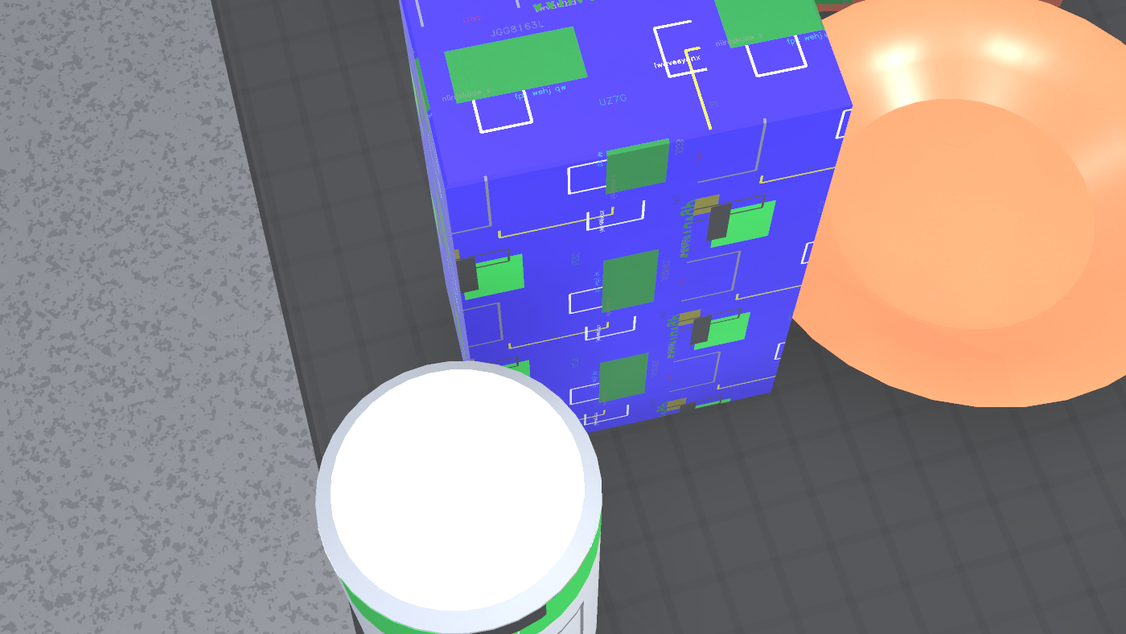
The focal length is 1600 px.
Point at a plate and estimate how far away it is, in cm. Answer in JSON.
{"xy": [975, 203], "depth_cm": 53.1}
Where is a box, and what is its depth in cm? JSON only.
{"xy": [626, 188], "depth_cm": 36.6}
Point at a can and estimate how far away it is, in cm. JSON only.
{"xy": [463, 506], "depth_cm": 36.4}
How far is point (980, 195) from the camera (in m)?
0.532
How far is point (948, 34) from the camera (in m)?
0.547
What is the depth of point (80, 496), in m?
1.143
